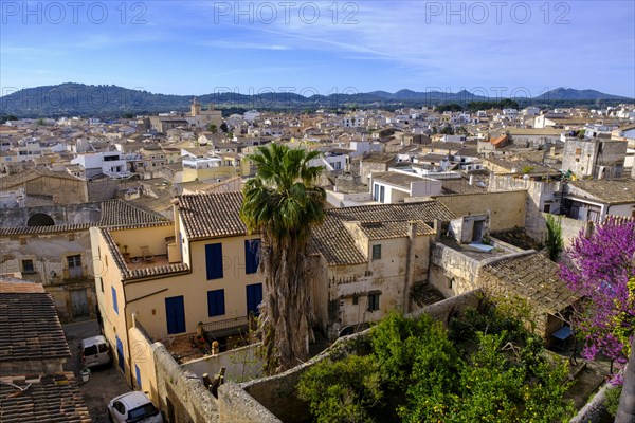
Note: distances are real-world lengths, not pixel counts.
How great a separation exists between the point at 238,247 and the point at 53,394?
32.1 feet

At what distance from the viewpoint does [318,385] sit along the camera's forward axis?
507 inches

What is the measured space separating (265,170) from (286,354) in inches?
248

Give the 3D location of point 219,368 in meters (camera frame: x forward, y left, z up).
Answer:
(16.95, 3.46, -5.56)

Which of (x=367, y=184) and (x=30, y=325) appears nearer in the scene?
(x=30, y=325)

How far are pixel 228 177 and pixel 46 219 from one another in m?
19.5

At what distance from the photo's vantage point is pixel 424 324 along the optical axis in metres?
15.5

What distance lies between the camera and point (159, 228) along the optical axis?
895 inches

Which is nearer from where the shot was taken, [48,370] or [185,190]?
[48,370]

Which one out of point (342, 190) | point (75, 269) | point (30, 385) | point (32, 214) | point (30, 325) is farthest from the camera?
point (342, 190)

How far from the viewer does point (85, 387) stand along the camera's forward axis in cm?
2016

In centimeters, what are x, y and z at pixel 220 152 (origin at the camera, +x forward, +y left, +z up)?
(6862, 1387, 841)

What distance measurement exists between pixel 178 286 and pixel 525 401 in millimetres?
13492

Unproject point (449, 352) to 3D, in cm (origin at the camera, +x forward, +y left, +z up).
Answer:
(1420, -390, -418)

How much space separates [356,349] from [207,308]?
25.6 ft

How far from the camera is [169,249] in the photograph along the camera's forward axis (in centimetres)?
2141

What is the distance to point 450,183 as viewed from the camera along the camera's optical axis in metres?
35.8

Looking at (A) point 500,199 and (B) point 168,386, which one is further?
(A) point 500,199

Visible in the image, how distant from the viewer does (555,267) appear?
20.7m

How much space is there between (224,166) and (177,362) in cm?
3876

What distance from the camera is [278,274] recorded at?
1587 cm

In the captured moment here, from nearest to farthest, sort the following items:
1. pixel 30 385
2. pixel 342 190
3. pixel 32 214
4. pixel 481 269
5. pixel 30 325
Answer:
pixel 30 385 < pixel 30 325 < pixel 481 269 < pixel 32 214 < pixel 342 190

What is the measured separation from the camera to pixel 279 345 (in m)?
16.3
